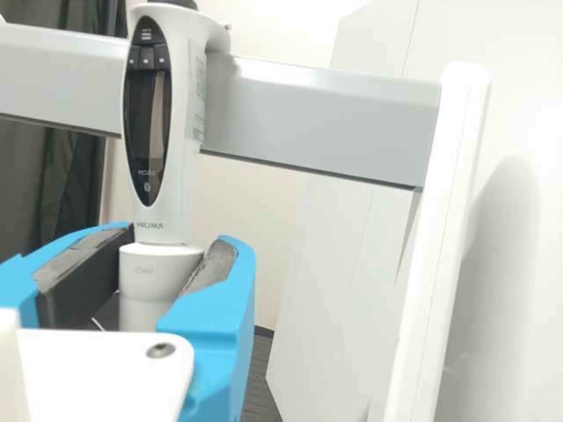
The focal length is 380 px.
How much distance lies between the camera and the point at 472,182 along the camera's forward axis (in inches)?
6.78

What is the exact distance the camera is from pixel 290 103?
18.9 centimetres

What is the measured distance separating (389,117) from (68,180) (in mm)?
1041

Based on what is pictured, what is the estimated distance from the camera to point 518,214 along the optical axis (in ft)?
0.64

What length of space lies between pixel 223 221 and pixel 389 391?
3.008 feet

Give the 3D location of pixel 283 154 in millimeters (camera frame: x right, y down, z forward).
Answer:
(-1, -28, 190)

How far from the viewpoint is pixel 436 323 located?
16.9 centimetres

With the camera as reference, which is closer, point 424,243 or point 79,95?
point 424,243

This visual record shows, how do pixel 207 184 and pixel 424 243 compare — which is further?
pixel 207 184

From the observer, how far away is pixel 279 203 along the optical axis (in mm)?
1018

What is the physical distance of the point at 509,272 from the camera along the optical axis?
7.79 inches

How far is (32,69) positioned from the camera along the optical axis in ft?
0.69

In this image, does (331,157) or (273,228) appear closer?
(331,157)

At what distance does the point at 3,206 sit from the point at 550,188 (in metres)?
1.10

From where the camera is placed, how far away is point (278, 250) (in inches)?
40.59

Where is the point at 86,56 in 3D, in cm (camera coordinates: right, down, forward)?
(-10.6, -8.2, 20.7)

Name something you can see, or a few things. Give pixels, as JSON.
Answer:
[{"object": "pipette", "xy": [149, 122]}]

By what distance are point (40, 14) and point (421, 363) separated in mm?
1121
